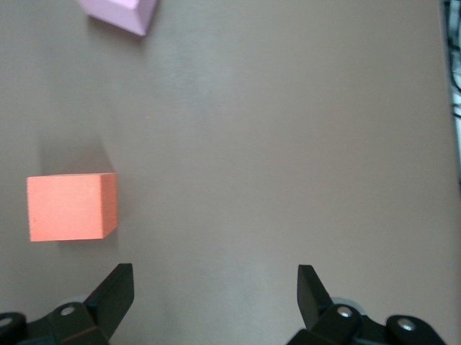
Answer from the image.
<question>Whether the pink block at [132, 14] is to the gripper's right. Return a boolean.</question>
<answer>False</answer>
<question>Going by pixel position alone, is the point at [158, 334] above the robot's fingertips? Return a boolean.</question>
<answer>False.</answer>
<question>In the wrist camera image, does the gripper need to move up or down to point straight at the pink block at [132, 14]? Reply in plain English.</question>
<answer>For the fingers to point right at the pink block at [132, 14], the wrist-cam view says move up.</answer>
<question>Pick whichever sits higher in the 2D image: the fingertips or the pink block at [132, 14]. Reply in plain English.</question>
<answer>In the 2D image, the pink block at [132, 14] appears higher than the fingertips.</answer>
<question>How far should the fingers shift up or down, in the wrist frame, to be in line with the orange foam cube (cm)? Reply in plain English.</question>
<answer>From the hand camera's perspective, the orange foam cube is offset from the gripper centerline by 2.6cm up.</answer>
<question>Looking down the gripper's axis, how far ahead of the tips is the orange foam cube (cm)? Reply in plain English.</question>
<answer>The along-axis distance from the fingertips to the orange foam cube works out to 9.0cm.</answer>
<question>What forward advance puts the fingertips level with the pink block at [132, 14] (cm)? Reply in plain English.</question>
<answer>The gripper's remaining advance to be level with the pink block at [132, 14] is 11.3cm.</answer>
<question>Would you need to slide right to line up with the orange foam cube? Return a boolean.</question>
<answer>False</answer>
